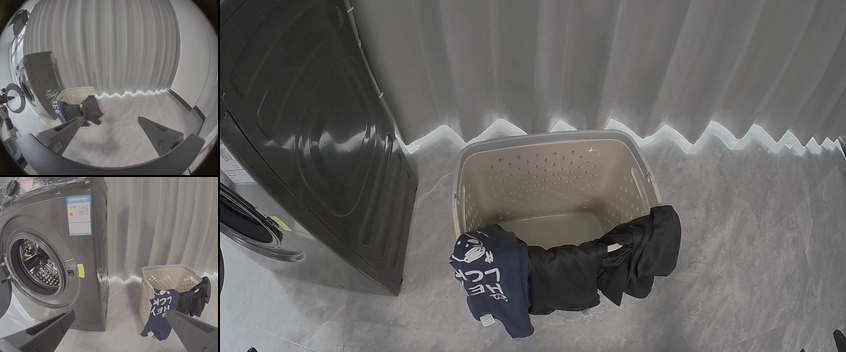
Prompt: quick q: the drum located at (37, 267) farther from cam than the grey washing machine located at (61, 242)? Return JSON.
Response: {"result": true}

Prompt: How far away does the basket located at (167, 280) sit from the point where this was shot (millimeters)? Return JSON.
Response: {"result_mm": 656}

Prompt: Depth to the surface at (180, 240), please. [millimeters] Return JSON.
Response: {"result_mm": 815}

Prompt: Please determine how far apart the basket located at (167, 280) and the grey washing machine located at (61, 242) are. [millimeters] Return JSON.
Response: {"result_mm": 721}

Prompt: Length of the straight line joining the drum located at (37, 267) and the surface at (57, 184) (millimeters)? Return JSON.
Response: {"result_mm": 632}

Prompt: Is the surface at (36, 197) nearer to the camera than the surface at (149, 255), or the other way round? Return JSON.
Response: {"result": "surface at (36, 197)"}

